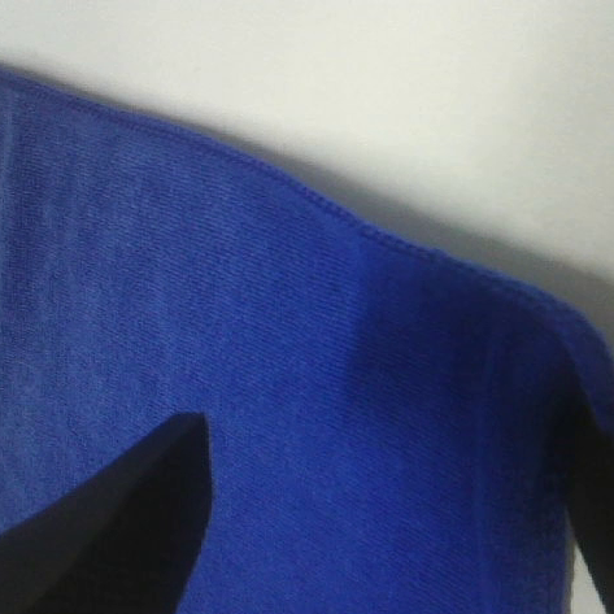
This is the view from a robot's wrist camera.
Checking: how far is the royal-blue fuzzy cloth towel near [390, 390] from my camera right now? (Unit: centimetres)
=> Approximately 13.8 cm.
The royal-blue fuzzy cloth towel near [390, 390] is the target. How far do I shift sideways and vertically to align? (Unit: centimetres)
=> Right by 0.1 cm; up by 0.3 cm.
